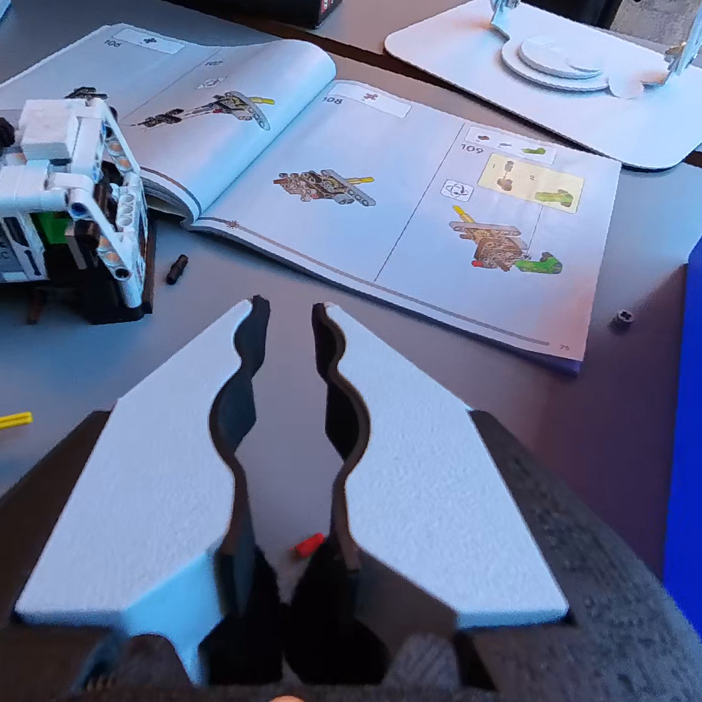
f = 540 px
Query: What depth does the camera see pixel <638, 633> at? Answer in a sentence.
Result: Its depth is about 6.5 centimetres.
Query: How much farther from the viewer is pixel <208, 448> than pixel <88, 621>? Tell me briefly.
Result: Roughly 2.5 centimetres farther from the camera.
Query: Which sits closer to the camera, pixel <170, 58> or pixel <159, 515>, in this frame? Tell me briefly.
Result: pixel <159, 515>
Query: i need the depth for pixel <619, 217>
Tell me briefly.
Result: Estimated at 31.6 centimetres.
Query: From the camera's point of view, is pixel <7, 77> more than 70 centimetres away? (Y/N)
Result: N
